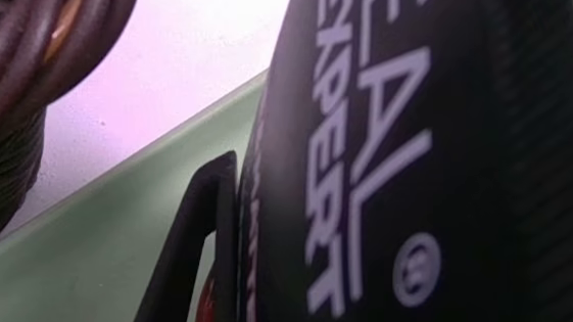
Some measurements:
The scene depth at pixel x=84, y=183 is 0.170 m.
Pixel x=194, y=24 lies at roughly 0.197 m from the camera.
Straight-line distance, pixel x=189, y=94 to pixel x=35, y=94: 0.111 m.
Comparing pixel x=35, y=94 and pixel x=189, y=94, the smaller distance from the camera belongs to pixel x=35, y=94.
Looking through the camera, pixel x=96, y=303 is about 0.154 m away.
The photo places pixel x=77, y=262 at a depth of 0.158 m.
